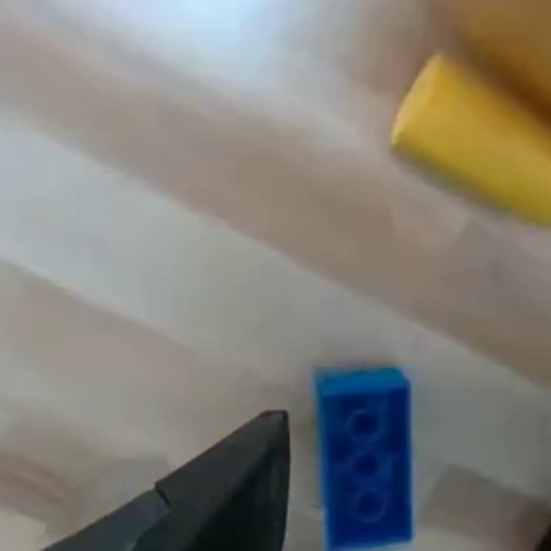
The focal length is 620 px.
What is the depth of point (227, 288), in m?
0.215
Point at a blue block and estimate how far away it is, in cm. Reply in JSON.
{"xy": [365, 456], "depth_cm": 22.4}
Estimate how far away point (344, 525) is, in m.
0.231
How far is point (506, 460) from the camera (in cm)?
25.4
